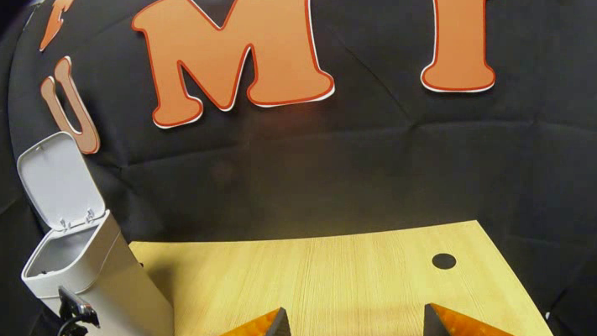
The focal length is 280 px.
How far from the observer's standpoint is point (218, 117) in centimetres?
48.7

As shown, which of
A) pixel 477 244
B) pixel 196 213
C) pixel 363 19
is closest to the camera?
pixel 363 19

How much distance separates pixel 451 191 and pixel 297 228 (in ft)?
1.224

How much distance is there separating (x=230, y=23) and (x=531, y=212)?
839mm

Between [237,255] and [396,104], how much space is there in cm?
53.1

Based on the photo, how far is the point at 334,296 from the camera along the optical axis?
0.456 m

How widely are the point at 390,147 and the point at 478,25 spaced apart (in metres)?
0.328

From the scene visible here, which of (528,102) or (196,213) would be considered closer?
(528,102)

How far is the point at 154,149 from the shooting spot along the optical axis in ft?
1.754

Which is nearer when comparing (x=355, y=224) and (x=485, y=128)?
(x=485, y=128)

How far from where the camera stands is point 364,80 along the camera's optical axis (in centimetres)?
43.1

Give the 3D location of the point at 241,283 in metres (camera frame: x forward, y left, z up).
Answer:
(0.534, 0.135, -0.281)

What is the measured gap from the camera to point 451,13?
0.341 m

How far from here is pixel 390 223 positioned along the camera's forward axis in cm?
59.4

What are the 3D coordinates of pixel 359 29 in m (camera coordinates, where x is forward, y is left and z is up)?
(0.385, -0.089, 0.263)

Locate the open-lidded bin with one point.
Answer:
(88, 280)

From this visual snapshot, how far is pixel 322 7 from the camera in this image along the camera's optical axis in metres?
0.371

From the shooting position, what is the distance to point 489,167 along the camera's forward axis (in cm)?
48.3
